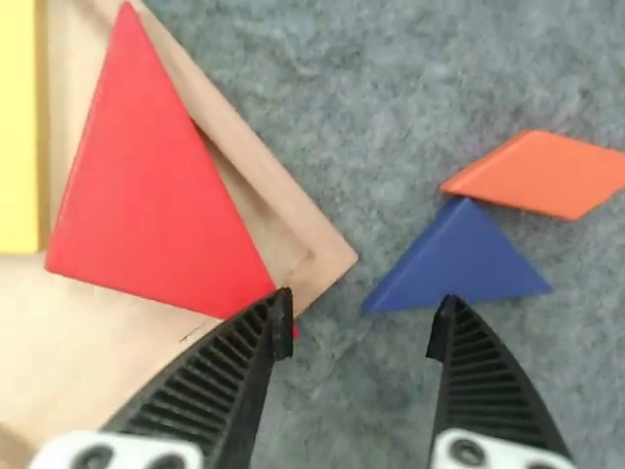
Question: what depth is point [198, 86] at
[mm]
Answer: 116 mm

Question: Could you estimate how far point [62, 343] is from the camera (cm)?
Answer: 12.4 cm

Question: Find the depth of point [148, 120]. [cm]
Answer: 10.8 cm

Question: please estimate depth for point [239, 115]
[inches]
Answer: 5.0 in

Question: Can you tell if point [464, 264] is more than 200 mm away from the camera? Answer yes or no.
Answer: no

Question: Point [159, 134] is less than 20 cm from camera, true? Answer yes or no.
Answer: yes

